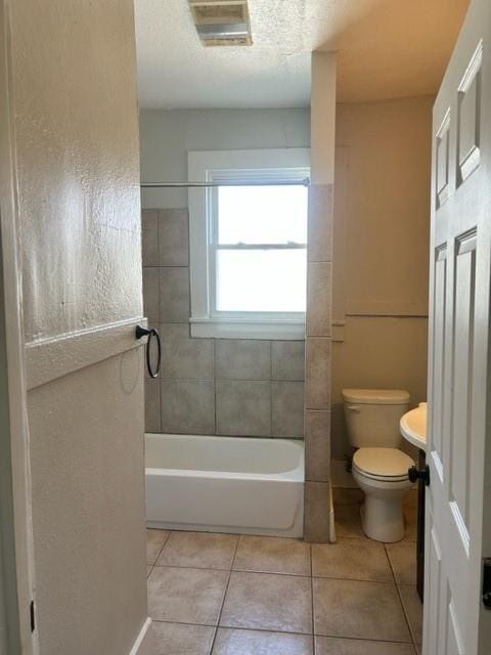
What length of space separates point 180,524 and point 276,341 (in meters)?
1.28

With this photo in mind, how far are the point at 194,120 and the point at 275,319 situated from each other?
1.43 m

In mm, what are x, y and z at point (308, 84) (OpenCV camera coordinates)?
(359, -1386, 2777)

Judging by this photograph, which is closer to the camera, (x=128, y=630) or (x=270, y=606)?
(x=128, y=630)

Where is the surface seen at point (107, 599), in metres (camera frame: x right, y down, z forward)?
(-0.40, 0.79, 1.42)

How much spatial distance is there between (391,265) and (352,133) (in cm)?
88

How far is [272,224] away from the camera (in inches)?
128

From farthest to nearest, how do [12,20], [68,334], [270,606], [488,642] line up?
[270,606]
[68,334]
[12,20]
[488,642]

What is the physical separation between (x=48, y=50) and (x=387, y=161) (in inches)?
98.5

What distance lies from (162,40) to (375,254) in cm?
177

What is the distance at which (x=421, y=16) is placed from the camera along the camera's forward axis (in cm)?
212

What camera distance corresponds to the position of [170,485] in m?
2.77

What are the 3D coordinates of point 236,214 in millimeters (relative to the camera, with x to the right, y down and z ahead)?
(-58, -758, 3264)

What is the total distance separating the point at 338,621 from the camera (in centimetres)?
205

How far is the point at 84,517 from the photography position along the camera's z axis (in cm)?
126

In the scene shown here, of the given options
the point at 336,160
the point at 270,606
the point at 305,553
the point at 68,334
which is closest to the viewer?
the point at 68,334

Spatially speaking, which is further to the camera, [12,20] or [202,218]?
[202,218]

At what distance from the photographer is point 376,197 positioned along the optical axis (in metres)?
3.15

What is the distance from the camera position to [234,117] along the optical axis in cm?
320

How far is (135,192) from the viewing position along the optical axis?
162 cm

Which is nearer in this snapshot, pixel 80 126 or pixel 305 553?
pixel 80 126

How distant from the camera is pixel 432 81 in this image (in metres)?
2.81

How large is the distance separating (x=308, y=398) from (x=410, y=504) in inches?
46.3
